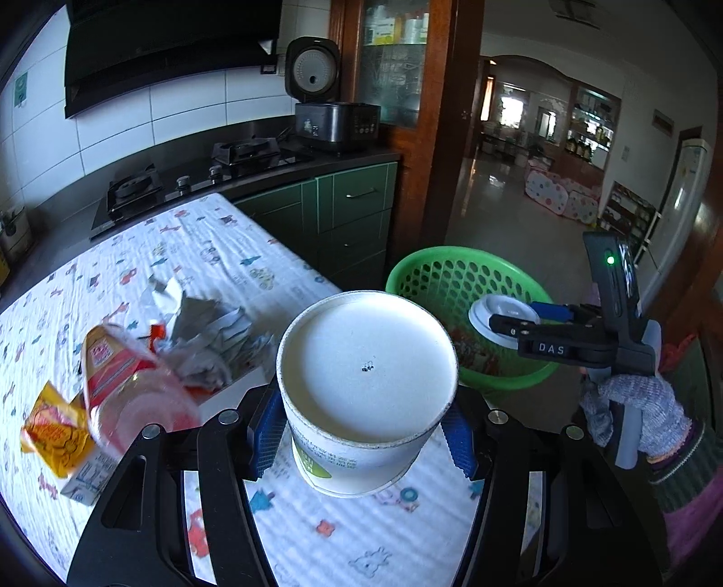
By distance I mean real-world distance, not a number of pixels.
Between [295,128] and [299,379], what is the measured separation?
108.3 cm

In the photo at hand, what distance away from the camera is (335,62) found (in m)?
0.890

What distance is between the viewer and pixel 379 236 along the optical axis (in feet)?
3.980

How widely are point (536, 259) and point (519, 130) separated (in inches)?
155.26

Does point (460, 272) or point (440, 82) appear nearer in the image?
point (460, 272)

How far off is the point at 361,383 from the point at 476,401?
4.2 centimetres

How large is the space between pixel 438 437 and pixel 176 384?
0.192 meters

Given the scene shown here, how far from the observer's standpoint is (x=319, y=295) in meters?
0.320

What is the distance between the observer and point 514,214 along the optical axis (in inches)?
103.60

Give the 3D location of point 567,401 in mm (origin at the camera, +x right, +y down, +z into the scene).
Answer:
(991, 533, 1010)

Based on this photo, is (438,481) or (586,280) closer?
(438,481)

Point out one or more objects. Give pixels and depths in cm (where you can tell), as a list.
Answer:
- basket (434, 280): 47.1 cm
- yellow packet (52, 427)
- lid (482, 317): 27.8 cm
- red-and-yellow wrapper (131, 384)
- gas hob (204, 172): 76.0 cm
- small carton (93, 472)

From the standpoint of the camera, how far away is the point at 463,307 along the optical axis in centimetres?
50.8

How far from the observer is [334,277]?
3.740 ft

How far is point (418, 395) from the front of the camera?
7.1 cm

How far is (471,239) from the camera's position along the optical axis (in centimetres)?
206.9

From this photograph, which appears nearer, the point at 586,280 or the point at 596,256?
the point at 596,256

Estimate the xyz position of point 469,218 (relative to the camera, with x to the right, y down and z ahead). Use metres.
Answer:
(0.976, -0.677, 2.386)
